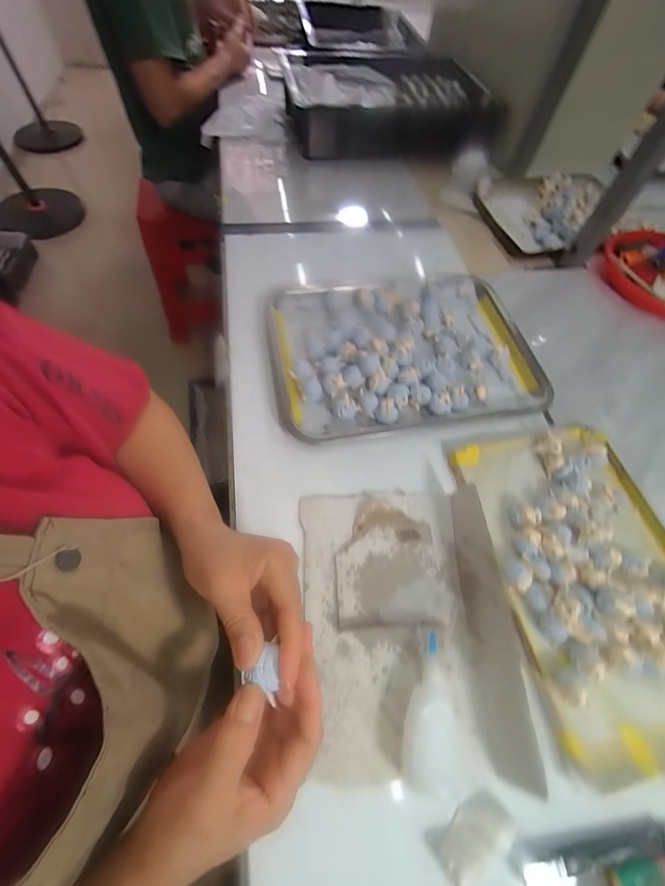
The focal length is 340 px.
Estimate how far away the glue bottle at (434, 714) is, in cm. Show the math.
Edge pixels: (432, 630), (432, 796)
Real size ~ 13.6 cm
Size in the image = 796 - 630 = 166 px
Distance = focal length * real size / size in the image = 340 * 13.6 / 166 = 27.9 cm
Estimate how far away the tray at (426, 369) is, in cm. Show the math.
Edge pixels: (272, 374), (525, 340)
Real size ~ 34.8 cm
Size in the image = sqrt((525 - 272)**2 + (374 - 340)**2) = 255 px
Distance = focal length * real size / size in the image = 340 * 34.8 / 255 = 46.4 cm
